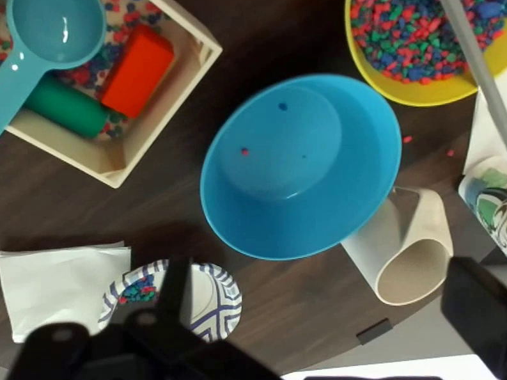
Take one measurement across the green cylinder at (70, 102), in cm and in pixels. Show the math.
Physical span ≈ 2.9 cm
Opposite edges: (59, 124), (77, 90)
Span in pixels = √((77 - 59)² + (124 - 90)²) = 38 px
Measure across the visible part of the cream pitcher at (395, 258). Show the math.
Physical span ≈ 10.2 cm
Opposite edges: (369, 286), (444, 208)
Span in pixels = √((444 - 369)² + (286 - 208)²) = 108 px
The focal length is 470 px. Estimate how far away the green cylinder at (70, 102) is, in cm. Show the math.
Depth = focal length × physical span / span in pixels = 470 × 2.9 / 38 = 35.9 cm
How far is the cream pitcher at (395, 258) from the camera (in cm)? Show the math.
Depth = focal length × physical span / span in pixels = 470 × 10.2 / 108 = 44.4 cm
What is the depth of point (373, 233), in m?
0.464
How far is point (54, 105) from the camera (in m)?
0.346
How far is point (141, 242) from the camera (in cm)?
47.6
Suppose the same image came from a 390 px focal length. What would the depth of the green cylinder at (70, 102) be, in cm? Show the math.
Depth = focal length × physical span / span in pixels = 390 × 2.9 / 38 = 29.8 cm
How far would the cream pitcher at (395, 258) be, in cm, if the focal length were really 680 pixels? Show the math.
Depth = focal length × physical span / span in pixels = 680 × 10.2 / 108 = 64.2 cm
